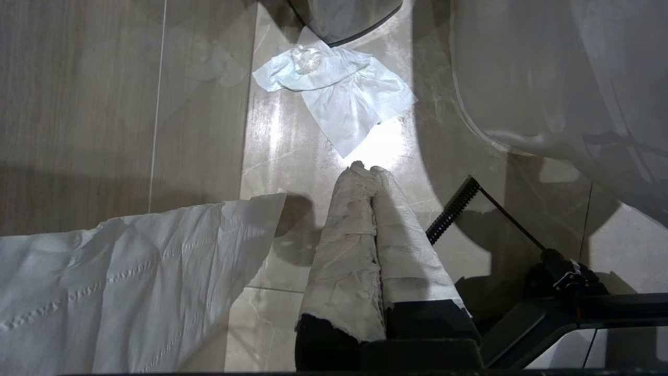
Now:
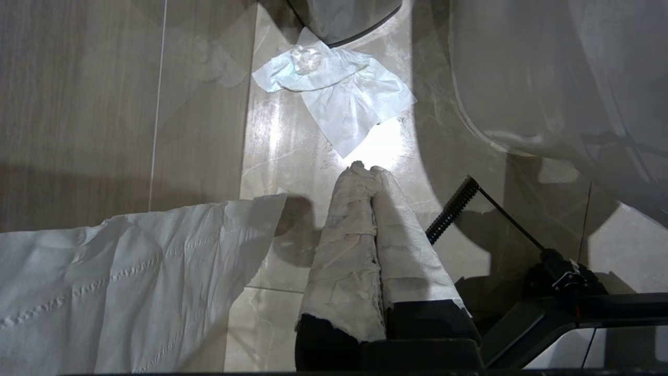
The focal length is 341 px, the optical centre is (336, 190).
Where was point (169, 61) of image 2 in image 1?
[169, 61]
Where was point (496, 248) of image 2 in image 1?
[497, 248]
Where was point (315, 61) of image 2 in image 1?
[316, 60]
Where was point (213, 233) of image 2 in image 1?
[212, 234]
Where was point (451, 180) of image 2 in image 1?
[451, 180]
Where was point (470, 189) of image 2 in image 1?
[471, 189]
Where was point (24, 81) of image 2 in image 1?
[22, 82]
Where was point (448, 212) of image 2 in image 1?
[448, 212]
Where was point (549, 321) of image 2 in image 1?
[549, 322]
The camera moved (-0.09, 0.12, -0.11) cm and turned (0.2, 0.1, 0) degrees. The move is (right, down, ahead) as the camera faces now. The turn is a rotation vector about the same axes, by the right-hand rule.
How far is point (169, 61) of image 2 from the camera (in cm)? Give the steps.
In image 1: (169, 61)
Lens distortion: small
Without the rotation = (169, 61) rotated by (-0.2, -0.1, 0) degrees = (168, 62)
Parallax in x = 168 − 169 = -1 px, too small to triangulate
Depth ≈ 33.3 cm
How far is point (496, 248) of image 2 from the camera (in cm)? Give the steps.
In image 1: (497, 248)
Lens distortion: small
Without the rotation = (497, 248) rotated by (-0.2, -0.1, 0) degrees = (496, 249)
Parallax in y = 249 − 248 = 1 px, too small to triangulate
Depth ≈ 62.2 cm
